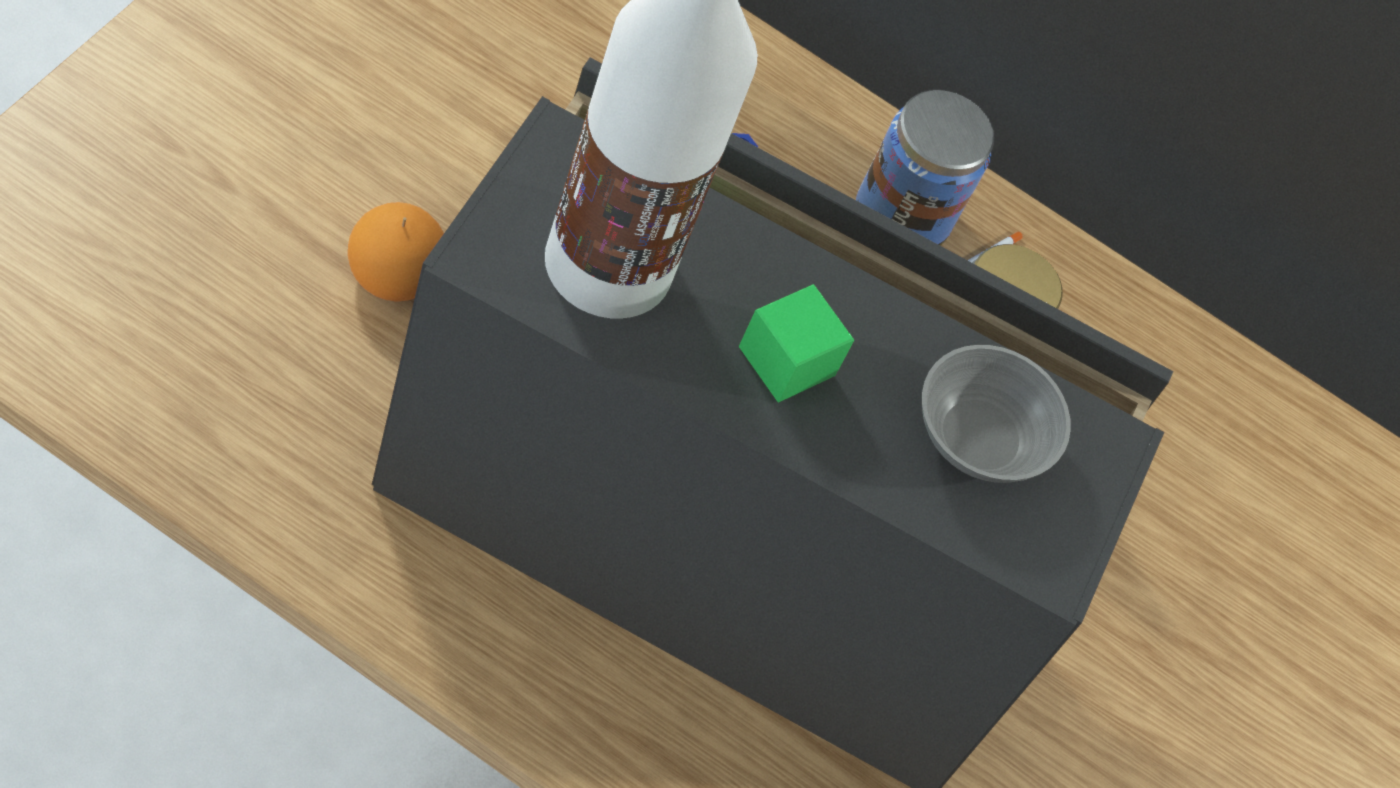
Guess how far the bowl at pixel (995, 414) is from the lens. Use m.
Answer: 1.58
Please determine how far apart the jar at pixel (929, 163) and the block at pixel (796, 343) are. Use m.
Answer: 0.46
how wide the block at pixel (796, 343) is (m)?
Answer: 0.06
